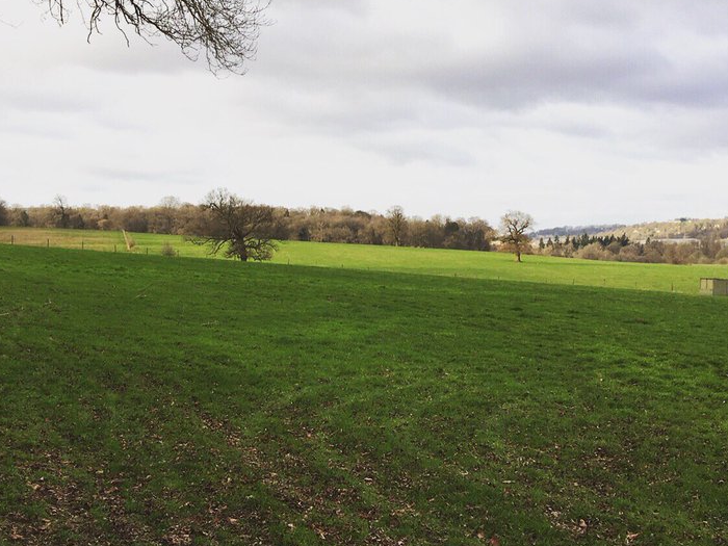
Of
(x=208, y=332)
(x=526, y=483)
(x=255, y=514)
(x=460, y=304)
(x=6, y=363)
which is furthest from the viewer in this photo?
(x=460, y=304)

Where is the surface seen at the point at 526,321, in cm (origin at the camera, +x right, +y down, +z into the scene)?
(600, 180, 2544)

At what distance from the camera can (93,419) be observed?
11791mm

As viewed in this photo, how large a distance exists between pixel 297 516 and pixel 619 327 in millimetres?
18984

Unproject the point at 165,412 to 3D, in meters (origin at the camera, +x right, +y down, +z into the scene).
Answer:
(-3.66, 2.57, 12.65)

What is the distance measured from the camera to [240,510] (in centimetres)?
902

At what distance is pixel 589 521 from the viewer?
9.60m

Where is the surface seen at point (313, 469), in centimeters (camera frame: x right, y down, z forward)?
(-78, 301, 1058)

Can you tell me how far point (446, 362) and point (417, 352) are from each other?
130cm

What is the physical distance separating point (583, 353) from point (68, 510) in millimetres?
15394

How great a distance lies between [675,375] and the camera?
17741 mm

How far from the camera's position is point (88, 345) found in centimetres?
1690

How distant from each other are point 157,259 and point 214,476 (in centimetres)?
3326

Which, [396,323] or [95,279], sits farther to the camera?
[95,279]

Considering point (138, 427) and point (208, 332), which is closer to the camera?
point (138, 427)

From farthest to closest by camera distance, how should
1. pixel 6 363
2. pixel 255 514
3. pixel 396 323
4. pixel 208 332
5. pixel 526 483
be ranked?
pixel 396 323
pixel 208 332
pixel 6 363
pixel 526 483
pixel 255 514

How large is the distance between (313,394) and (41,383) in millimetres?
5390

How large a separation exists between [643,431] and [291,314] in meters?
13.6

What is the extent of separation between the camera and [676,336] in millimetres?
23304

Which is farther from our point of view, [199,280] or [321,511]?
[199,280]

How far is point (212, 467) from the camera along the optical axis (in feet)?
33.8

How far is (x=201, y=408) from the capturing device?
13.2m

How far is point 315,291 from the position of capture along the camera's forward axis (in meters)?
30.8
